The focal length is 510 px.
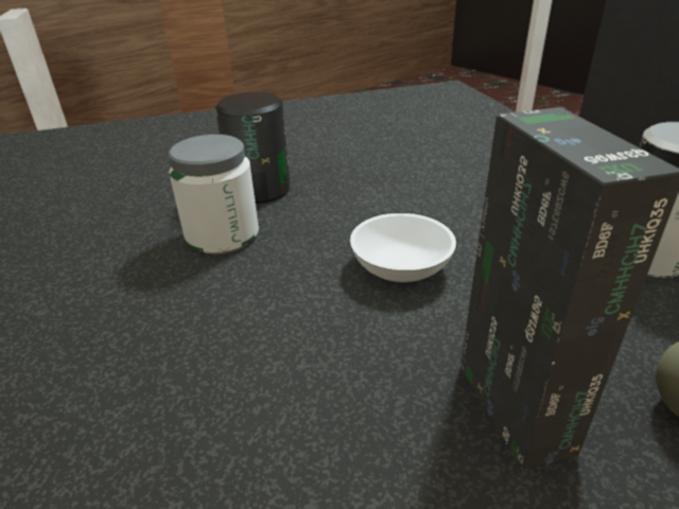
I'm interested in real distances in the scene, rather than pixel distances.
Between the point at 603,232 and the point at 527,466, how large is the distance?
0.161m

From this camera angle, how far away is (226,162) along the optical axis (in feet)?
1.509

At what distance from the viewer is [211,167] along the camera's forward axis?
0.455 metres

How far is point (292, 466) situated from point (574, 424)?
0.166m

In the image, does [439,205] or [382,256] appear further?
[439,205]

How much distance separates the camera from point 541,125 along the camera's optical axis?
252 mm

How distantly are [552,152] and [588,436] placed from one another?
0.643 ft

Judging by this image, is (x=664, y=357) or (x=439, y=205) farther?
(x=439, y=205)

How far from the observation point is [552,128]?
0.248 m

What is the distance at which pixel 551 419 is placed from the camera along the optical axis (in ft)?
0.919

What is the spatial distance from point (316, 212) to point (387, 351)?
228mm

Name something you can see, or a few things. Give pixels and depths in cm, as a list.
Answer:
- bowl [402, 246]: 49.9 cm
- can [259, 139]: 54.8 cm
- jar [213, 193]: 46.5 cm
- box [558, 274]: 23.6 cm

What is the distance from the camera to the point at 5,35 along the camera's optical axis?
1.472 metres

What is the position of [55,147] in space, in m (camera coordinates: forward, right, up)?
(0.760, -0.423, 0.159)

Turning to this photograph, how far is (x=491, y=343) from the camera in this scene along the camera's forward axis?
31.6 centimetres

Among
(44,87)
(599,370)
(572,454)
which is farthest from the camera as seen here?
(44,87)

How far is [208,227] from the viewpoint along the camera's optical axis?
1.588 ft

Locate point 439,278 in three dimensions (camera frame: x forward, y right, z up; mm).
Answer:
(463, 91, -22)
